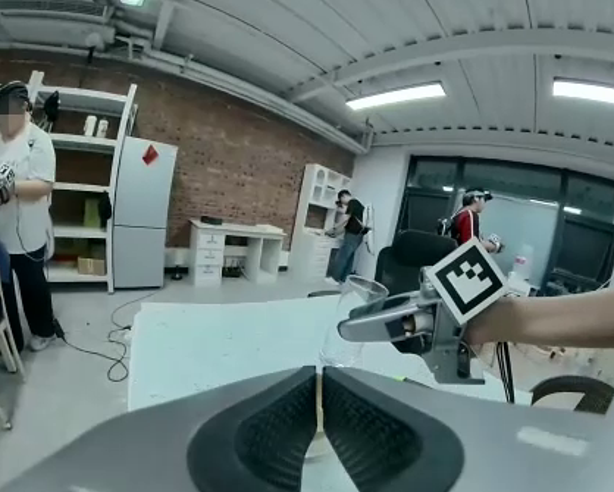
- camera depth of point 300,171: 3.7 m
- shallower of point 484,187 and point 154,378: point 154,378
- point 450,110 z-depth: 2.5 m
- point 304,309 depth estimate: 0.7 m
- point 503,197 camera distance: 2.7 m
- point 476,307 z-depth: 0.2 m
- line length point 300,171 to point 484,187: 3.0 m
